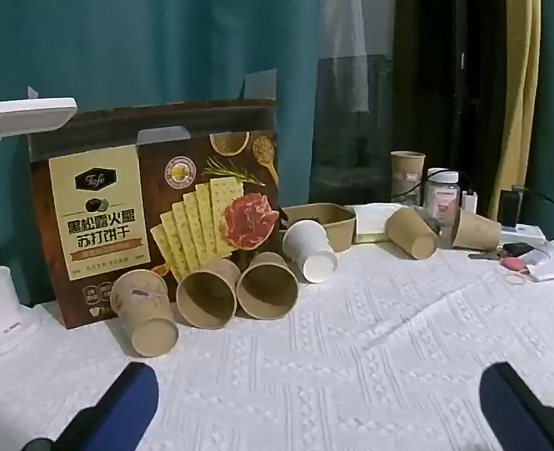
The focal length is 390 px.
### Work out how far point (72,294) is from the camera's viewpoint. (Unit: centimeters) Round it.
About 44 cm

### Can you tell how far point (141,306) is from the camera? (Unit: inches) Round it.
About 15 in

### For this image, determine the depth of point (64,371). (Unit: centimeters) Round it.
About 36 cm

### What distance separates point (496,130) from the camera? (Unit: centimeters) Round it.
About 105 cm

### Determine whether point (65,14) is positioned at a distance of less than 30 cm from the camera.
Nope

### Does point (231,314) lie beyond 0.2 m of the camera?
Yep

